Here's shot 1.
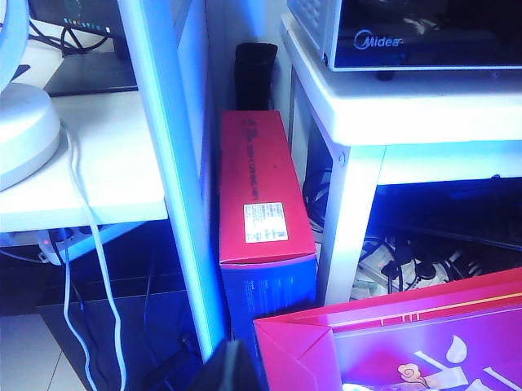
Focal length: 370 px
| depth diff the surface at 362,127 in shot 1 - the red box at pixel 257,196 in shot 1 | -5.8 inches. |
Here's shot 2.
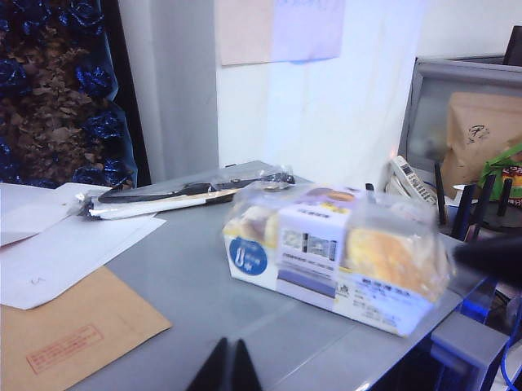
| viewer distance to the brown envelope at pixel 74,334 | 8.3 inches. |
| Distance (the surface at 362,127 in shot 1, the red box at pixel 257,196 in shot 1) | 7.5 inches. |
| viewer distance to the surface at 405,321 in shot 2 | 8.5 inches. |
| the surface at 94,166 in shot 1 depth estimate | 14.0 inches. |
